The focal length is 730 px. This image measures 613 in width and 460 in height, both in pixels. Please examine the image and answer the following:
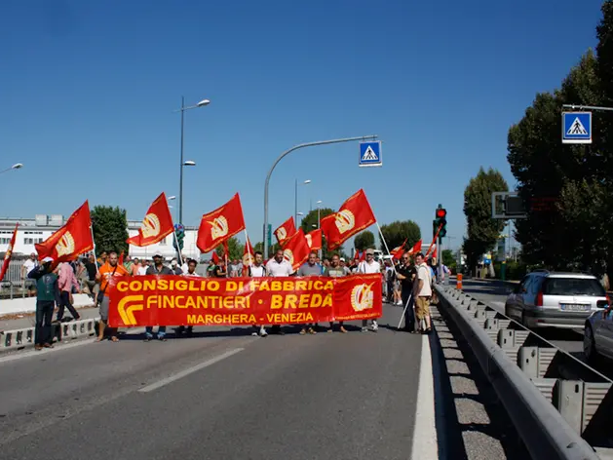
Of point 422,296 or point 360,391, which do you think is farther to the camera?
point 422,296

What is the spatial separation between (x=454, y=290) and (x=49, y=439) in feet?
65.3

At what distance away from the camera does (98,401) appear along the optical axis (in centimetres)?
791

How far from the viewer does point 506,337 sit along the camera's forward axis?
856 cm

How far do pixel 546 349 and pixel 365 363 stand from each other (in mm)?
4650

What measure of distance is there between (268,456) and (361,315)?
10.8 meters

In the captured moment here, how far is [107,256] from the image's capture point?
18596mm

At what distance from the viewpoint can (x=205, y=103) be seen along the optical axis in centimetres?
3052

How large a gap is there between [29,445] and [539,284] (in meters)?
12.9

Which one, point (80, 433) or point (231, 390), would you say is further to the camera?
point (231, 390)

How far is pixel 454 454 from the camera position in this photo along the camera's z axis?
586cm

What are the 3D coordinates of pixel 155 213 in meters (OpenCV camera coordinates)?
(-4.08, -0.43, 19.49)

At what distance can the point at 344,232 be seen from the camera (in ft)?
68.1

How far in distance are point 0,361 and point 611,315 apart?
9331mm

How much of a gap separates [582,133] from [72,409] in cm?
1890

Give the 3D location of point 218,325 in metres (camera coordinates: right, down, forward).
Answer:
(-1.90, 2.06, 15.68)

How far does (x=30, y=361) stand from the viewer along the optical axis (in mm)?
11347

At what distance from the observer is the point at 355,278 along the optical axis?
1654cm

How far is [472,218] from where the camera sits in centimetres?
7388

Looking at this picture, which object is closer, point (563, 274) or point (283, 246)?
point (563, 274)

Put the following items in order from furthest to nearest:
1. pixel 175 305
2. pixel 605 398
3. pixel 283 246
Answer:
pixel 283 246 → pixel 175 305 → pixel 605 398

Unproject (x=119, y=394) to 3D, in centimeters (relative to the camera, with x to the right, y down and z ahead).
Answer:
(-217, 191, 834)

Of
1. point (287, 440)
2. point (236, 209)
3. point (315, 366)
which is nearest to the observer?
point (287, 440)
